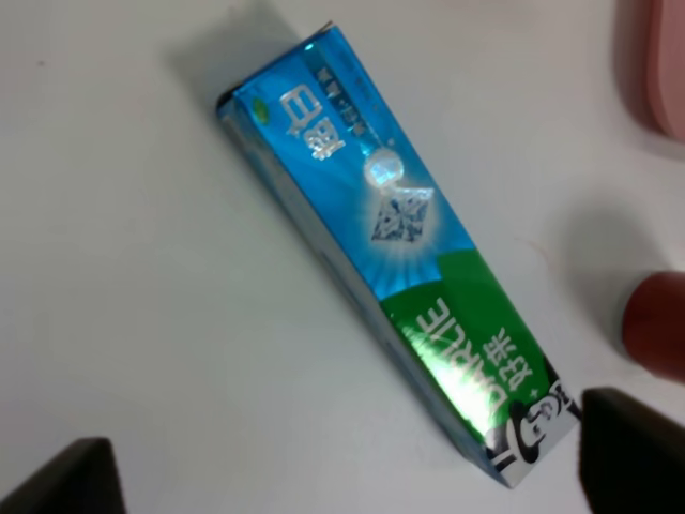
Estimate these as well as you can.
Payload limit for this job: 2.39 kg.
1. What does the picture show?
A blue and green Darlie toothpaste box lies on a white surface between the dark tips of a gripper, with two reddish objects partly in view on the right.
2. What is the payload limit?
2.39 kg
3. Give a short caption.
Darlie toothpaste box on a white surface
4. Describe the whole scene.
A shiny blue and green Darlie toothpaste box lies diagonally on a plain white surface. A dark red rounded object sits at the right edge, and part of a pinkish-red item shows in the top right corner. Two dark, blurry gripper tips are visible at the lower left and lower right.
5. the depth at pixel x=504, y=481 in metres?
0.333
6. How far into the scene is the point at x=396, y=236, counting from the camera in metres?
0.296
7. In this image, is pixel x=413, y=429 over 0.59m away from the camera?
no
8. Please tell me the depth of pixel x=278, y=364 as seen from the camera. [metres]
0.326
